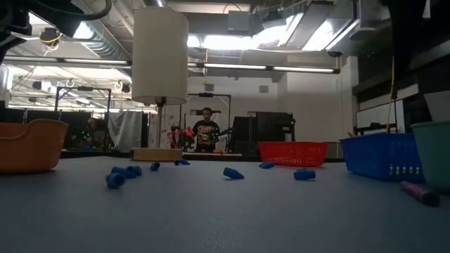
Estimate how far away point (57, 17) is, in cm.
24.4
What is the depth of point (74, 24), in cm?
25.5
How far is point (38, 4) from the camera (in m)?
0.234
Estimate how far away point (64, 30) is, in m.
0.251
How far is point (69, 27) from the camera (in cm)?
25.2
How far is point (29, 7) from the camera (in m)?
0.231
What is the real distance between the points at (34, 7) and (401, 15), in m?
0.330
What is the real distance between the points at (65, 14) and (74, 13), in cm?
0.8
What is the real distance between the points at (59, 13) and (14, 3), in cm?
3.5
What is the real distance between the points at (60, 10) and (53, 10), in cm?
0.6
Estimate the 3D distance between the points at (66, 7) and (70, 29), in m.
0.022
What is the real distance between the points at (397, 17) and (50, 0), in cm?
31.9
